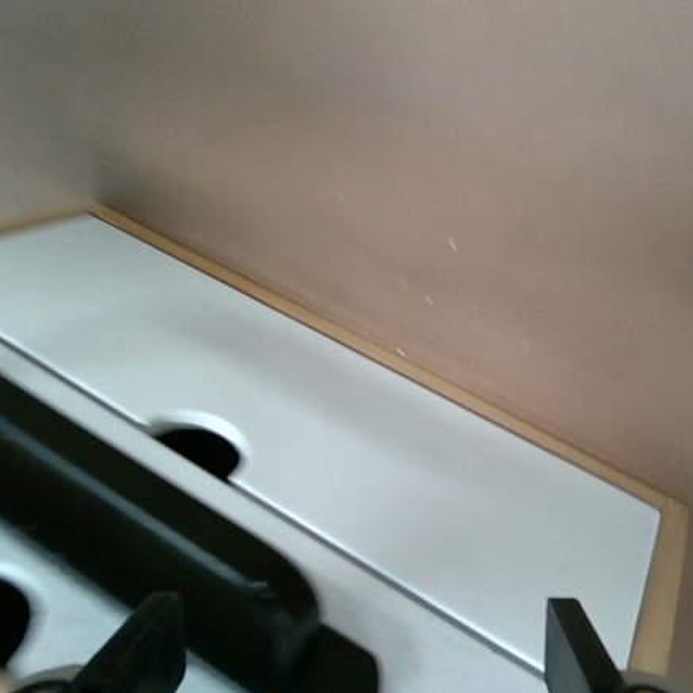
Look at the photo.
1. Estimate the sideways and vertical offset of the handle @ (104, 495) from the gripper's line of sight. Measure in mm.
72mm left; 29mm up.
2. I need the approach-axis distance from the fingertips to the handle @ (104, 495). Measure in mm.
7mm.
